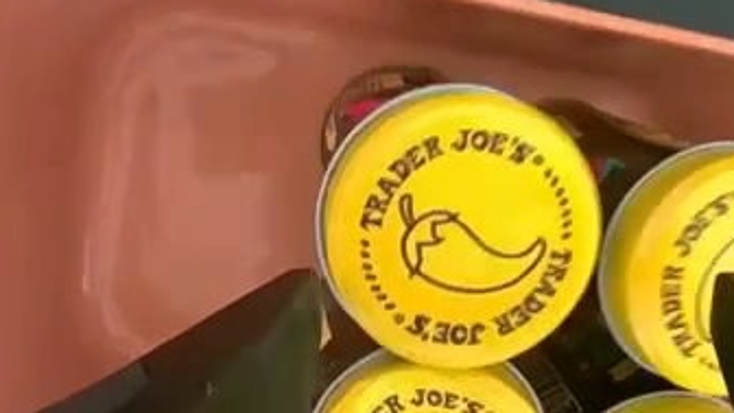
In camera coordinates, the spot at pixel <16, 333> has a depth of 19.2 centimeters.
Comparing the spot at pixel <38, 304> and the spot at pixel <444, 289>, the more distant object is the spot at pixel <38, 304>.
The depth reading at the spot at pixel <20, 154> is 18.0 centimeters.
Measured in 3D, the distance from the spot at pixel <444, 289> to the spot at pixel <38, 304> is 13.1 centimeters.
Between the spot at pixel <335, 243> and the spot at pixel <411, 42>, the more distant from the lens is the spot at pixel <411, 42>.
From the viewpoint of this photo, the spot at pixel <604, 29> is 14.1 centimeters away.
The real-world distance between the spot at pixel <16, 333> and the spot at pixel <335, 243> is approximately 11.3 centimeters.
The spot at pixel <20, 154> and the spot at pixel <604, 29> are 13.9 centimeters apart.
